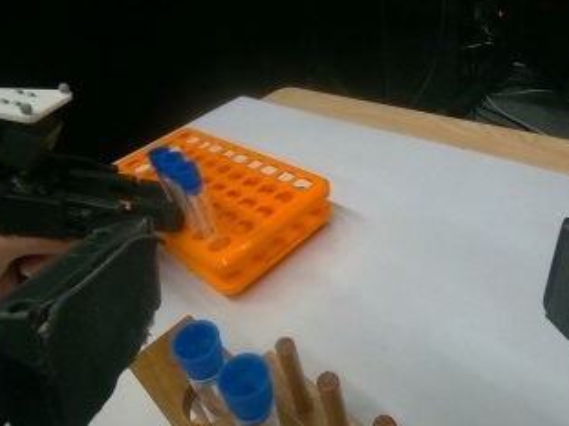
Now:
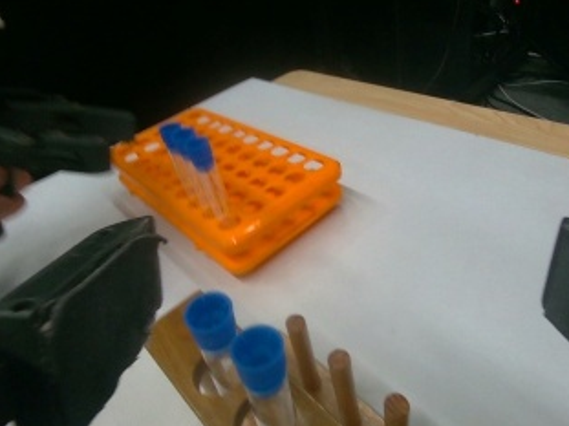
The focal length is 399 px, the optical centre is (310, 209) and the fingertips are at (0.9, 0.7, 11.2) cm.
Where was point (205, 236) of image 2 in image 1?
[196, 258]
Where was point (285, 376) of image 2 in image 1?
[272, 404]
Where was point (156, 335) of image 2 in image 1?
[145, 362]
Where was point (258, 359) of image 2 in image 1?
[245, 388]
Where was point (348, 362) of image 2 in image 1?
[337, 385]
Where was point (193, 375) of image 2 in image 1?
[182, 403]
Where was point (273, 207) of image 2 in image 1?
[263, 226]
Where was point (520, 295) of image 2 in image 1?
[512, 308]
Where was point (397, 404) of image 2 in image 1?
out of view
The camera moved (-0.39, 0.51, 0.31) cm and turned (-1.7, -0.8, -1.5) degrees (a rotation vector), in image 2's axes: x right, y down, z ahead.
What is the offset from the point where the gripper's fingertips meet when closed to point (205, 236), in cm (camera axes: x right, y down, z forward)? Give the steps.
Same point in image 1: (196, 258)
Lens distortion: small
Corrected for the turn = (196, 258) rotated by (1.7, 0.8, 1.5) degrees = (201, 243)
Parallax in y = 243 - 236 = 7 px, too small to triangulate
Depth by eye ≈ 30.1 cm
Right of the camera = (x - centre x) · depth / focal length = (205 - 310) · 30.1 / 399 = -7.9 cm
Down from the camera = (y - centre y) · depth / focal length = (236 - 209) · 30.1 / 399 = 2.0 cm
From the fingertips = (right, down, depth) - fingertips = (-7.9, 2.0, 30.1) - (0.9, 0.7, 11.2) = (-8.8, 1.3, 18.9) cm
Between the fingers? no
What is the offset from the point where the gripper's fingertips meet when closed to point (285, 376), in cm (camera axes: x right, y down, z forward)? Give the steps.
Same point in image 1: (272, 404)
Lens distortion: small
Corrected for the turn = (272, 404) rotated by (1.7, 0.8, 1.5) degrees = (273, 388)
Parallax in x = 273 - 285 = -12 px
Pixels from centre = 273 - 310 = -37 px
Depth = (focal length · move right - pixels from centre · move ahead) / parallax = (399 · (-0.39) - (-37) · 0.31) / (-12) = (-155.61 - (-11.47)) / (-12) = -144.14 / (-12) = 12.0 cm
Right of the camera = (x - centre x) · depth / focal length = (285 - 310) · 12.0 / 399 = -0.8 cm
Down from the camera = (y - centre y) · depth / focal length = (376 - 209) · 12.0 / 399 = 5.0 cm
From the fingertips = (right, down, depth) - fingertips = (-0.8, 5.0, 12.0) - (0.9, 0.7, 11.2) = (-1.7, 4.3, 0.8) cm
Between the fingers? no
